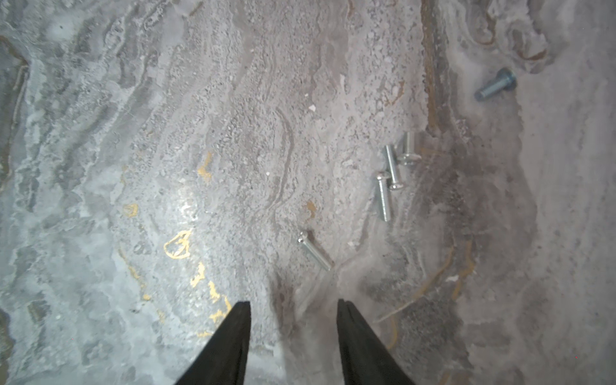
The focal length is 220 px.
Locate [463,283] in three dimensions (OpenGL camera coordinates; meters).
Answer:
(0.087, -0.045, -0.111)

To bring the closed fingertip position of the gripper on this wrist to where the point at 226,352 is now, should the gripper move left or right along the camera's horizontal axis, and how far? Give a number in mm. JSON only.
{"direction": "left", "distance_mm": 22}

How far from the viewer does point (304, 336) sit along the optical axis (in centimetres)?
11.3

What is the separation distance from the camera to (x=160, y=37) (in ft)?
0.410

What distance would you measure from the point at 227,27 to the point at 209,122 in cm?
5.3

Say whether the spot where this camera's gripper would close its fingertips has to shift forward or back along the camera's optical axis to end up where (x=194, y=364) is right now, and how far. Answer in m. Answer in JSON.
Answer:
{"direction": "back", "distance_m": 0.034}

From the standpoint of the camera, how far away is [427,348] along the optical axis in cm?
11.0

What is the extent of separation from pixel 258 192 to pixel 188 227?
1.67 inches

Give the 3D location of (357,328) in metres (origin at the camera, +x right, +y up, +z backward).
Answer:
(0.021, -0.045, -0.074)

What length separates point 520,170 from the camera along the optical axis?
0.370 ft

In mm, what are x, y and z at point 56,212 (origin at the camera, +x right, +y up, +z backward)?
(-135, -12, -122)

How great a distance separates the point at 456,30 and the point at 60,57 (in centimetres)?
22.8

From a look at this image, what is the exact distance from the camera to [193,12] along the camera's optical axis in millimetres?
125

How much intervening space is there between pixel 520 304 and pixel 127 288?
207mm

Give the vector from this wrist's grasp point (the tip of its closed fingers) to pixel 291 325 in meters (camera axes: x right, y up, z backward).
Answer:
(-0.003, -0.016, -0.018)

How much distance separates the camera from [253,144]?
119mm

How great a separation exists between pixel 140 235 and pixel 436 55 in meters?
0.187

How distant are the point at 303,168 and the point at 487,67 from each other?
112 mm

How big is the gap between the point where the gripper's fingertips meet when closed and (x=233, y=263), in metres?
0.043

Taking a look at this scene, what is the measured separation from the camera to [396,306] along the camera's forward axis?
112 mm

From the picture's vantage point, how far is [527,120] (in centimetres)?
11.4

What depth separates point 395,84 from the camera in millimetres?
118
